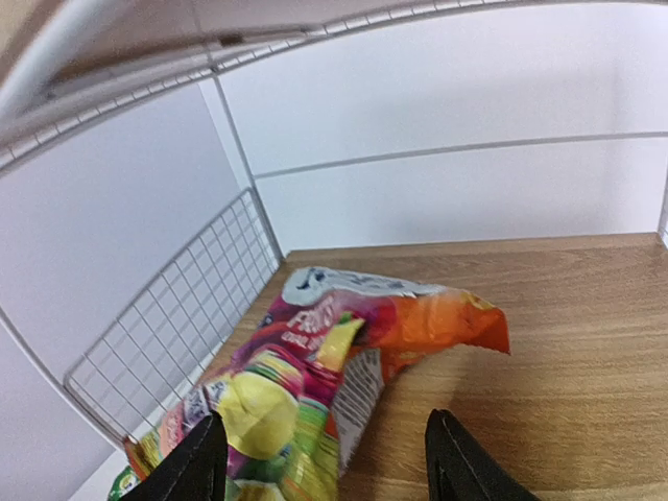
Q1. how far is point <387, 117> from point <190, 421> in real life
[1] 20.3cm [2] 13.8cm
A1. 1

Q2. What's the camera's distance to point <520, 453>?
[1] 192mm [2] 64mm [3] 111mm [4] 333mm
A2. 3

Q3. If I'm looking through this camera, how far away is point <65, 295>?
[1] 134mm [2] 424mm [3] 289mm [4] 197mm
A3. 1

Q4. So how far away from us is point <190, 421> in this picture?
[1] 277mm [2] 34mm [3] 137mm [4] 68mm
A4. 3

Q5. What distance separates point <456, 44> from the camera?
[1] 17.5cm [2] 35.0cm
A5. 1

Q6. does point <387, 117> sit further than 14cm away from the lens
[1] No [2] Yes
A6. 2

